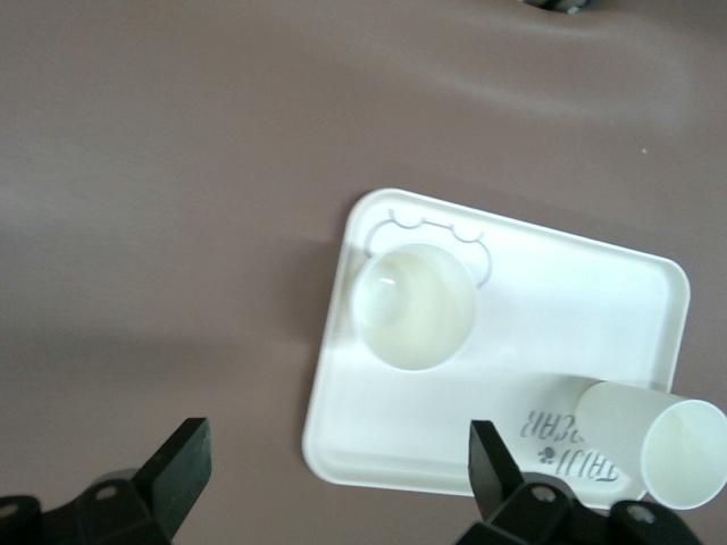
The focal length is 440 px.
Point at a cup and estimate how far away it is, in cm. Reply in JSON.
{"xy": [665, 437], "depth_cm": 33.0}
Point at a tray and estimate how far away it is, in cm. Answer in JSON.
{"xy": [576, 311], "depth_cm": 36.6}
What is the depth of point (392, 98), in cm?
32.6
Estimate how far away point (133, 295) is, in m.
0.29
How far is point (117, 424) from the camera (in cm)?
29.6
